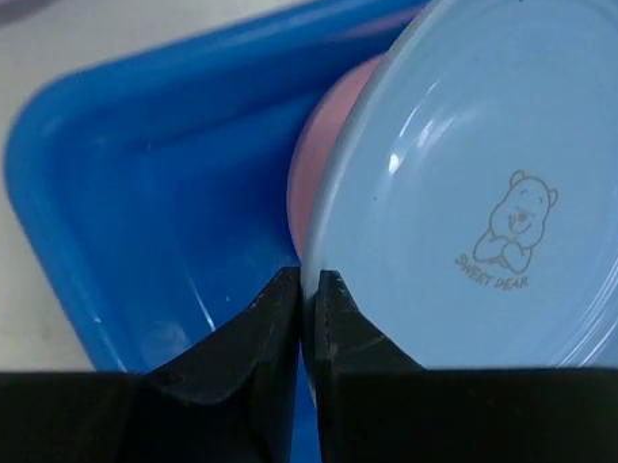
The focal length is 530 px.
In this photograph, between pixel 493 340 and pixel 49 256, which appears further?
pixel 49 256

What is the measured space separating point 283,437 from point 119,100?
17.5 centimetres

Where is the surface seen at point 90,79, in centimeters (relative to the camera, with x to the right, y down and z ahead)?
(-8.9, -6.2, 21.8)

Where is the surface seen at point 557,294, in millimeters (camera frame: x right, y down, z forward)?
(98, 25, 204)

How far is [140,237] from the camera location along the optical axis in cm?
30.6

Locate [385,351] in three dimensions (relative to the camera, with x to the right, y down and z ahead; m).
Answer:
(0.012, 0.019, 0.085)

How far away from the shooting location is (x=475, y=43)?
5.82 inches

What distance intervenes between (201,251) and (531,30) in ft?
0.861

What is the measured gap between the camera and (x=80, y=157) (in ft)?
0.789

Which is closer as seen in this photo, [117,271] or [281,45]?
[281,45]

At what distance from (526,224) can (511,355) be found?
53 mm

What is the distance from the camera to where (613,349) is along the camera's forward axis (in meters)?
0.219

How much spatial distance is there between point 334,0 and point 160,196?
180 mm

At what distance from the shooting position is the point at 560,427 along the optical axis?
0.031 meters

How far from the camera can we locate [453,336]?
18.2 cm

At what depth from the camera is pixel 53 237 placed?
0.747 feet

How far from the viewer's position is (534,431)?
0.102 feet

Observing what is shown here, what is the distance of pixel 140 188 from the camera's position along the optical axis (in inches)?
13.20

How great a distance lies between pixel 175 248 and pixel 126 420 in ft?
1.089

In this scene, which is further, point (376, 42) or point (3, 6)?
point (3, 6)

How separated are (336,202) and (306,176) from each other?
0.177 meters

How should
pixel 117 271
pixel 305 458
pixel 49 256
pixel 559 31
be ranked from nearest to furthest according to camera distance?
pixel 559 31 → pixel 49 256 → pixel 117 271 → pixel 305 458

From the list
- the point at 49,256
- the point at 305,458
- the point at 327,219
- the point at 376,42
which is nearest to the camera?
the point at 327,219
